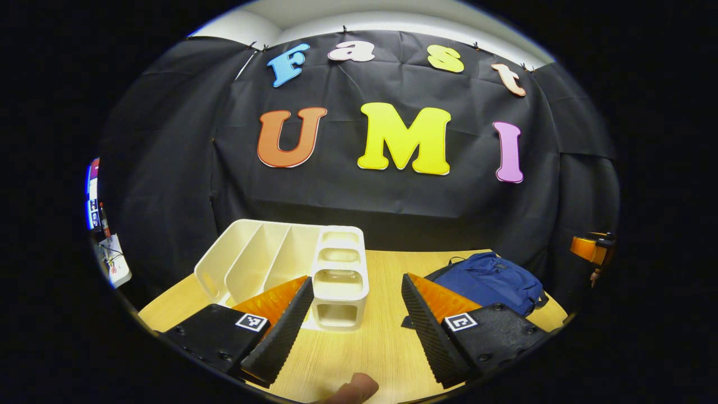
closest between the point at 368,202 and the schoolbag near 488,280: schoolbag near 488,280
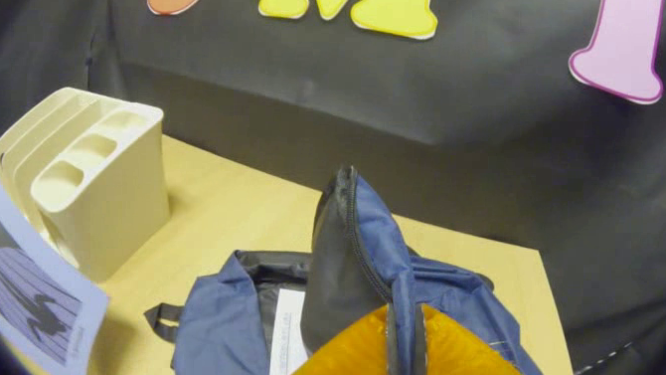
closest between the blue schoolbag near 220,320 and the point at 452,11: blue schoolbag near 220,320
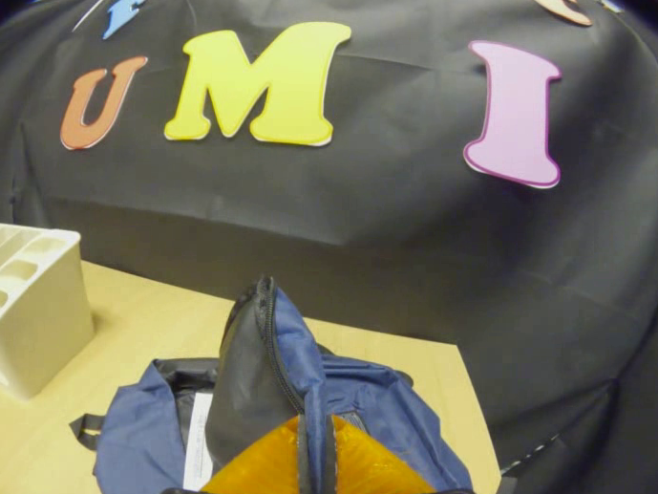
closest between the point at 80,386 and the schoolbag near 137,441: schoolbag near 137,441
